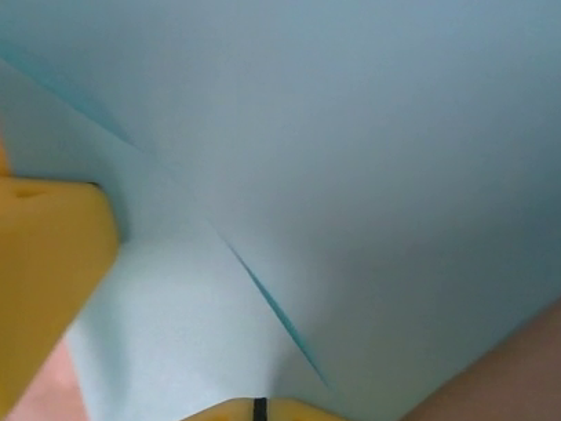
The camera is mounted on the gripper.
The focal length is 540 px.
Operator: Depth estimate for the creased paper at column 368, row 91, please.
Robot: It's roughly 7.6 cm from the lens.
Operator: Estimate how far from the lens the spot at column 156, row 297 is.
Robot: The spot at column 156, row 297 sits about 11.3 cm away.
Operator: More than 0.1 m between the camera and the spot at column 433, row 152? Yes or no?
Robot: no
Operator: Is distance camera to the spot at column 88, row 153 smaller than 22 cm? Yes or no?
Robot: yes
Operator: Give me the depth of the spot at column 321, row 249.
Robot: About 8.6 cm from the camera.
